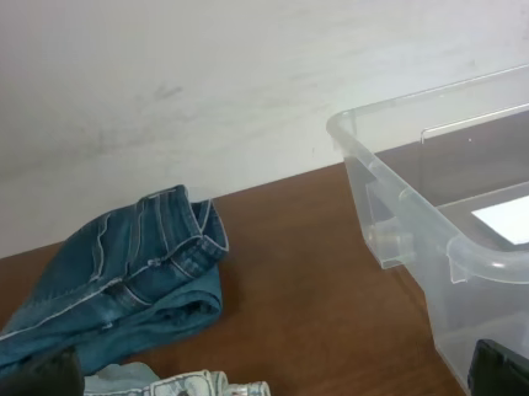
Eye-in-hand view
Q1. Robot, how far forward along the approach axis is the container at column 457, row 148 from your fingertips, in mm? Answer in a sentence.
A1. Ignoring sideways offset, the container at column 457, row 148 is ahead of the fingertips along the approach axis by 338mm.

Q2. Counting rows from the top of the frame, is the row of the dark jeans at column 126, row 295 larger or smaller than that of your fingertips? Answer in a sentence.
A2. The row number is smaller for the dark jeans at column 126, row 295.

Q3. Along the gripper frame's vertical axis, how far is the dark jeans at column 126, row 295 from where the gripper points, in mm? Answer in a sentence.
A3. The TCP, moving up or down in the gripper frame to center on the dark jeans at column 126, row 295, needs to go 143mm down.

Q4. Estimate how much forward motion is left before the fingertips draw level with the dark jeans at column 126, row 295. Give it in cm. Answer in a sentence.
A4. To be level with the dark jeans at column 126, row 295, the gripper must still advance 21.9cm.

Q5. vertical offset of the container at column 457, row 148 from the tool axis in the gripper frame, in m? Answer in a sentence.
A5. The up/down move of the end effector in its own frame that lines it up with the container at column 457, row 148 is 0.041m down.

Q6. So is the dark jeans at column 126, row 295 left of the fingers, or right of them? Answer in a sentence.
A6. The lateral correction needed for the dark jeans at column 126, row 295 is to the left.

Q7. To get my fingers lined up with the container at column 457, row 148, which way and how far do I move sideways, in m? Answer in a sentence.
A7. Taken left-right from the claw, the container at column 457, row 148 is located 0.185m right.

